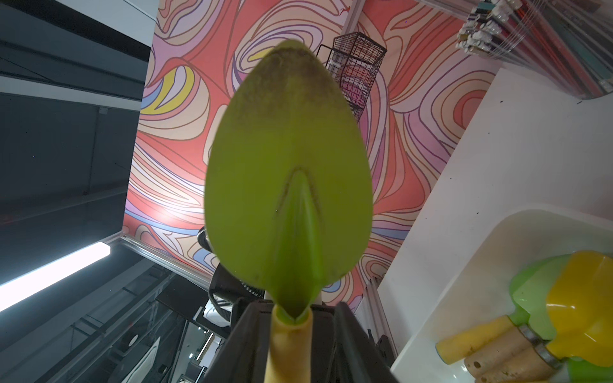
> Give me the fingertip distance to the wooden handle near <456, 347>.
324 mm
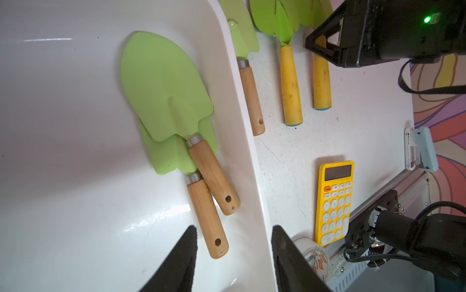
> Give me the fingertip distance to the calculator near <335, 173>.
252 mm
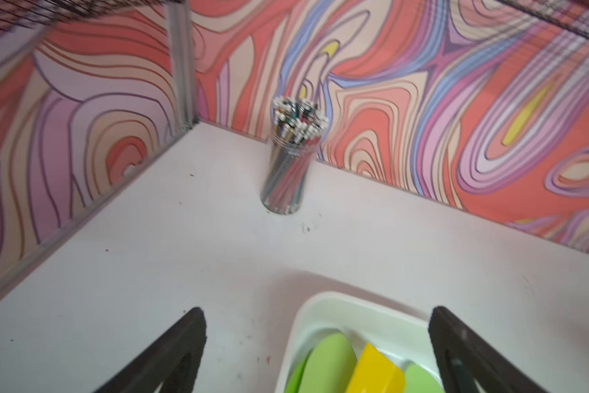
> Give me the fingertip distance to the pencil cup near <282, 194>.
315 mm
